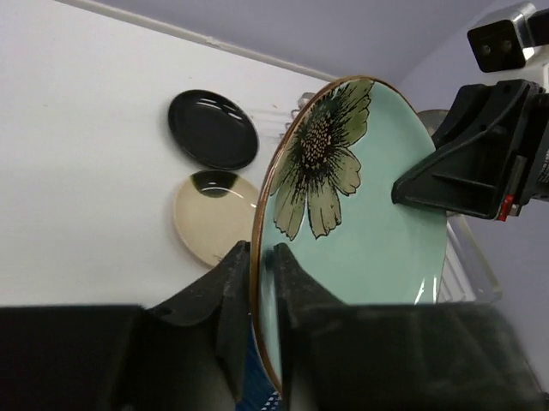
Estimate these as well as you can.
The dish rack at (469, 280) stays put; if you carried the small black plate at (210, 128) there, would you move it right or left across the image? right
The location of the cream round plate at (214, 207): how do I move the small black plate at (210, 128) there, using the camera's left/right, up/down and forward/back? 0.018 m right / 0.126 m down / 0.058 m back
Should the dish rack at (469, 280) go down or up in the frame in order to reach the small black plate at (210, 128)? up
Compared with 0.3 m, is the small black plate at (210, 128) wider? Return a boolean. false
